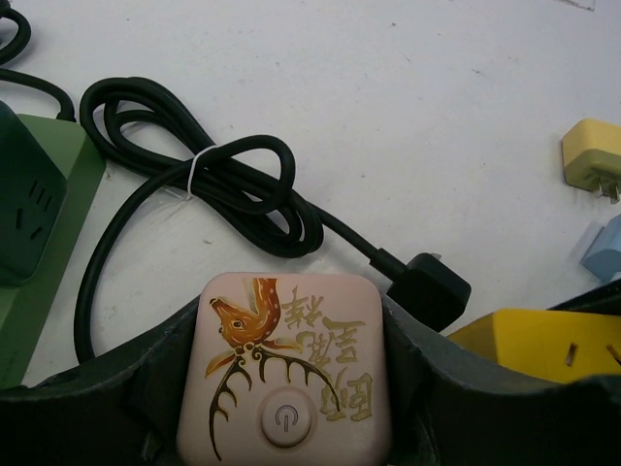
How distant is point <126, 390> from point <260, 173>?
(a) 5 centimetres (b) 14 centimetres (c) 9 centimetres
(b) 14 centimetres
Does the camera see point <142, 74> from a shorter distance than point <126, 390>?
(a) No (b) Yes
(a) No
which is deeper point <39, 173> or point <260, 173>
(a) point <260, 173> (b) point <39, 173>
(a) point <260, 173>
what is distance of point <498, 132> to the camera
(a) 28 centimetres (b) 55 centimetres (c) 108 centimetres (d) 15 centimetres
(a) 28 centimetres
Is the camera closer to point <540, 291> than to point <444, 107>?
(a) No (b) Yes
(b) Yes
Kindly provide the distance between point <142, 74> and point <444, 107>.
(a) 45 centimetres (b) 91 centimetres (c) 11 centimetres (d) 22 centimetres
(d) 22 centimetres
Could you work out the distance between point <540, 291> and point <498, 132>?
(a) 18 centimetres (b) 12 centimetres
(b) 12 centimetres
